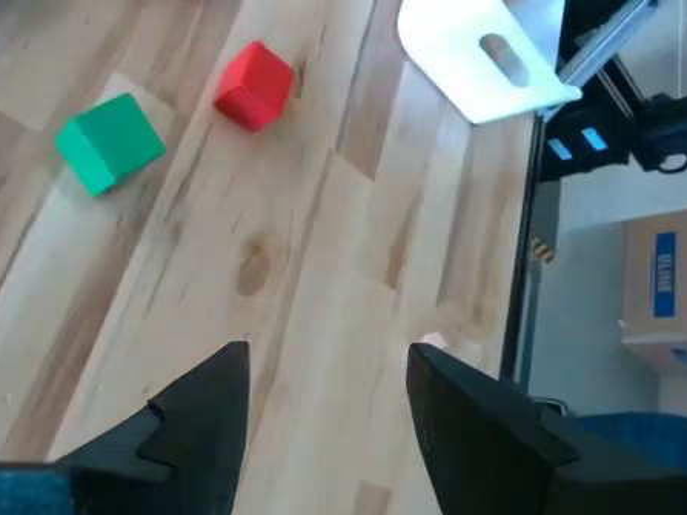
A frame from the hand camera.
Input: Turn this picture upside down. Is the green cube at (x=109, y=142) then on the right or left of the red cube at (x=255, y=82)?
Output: right
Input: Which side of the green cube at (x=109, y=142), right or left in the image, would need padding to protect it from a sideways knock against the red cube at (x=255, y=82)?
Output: right
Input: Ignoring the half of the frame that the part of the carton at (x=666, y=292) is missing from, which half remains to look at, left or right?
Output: right
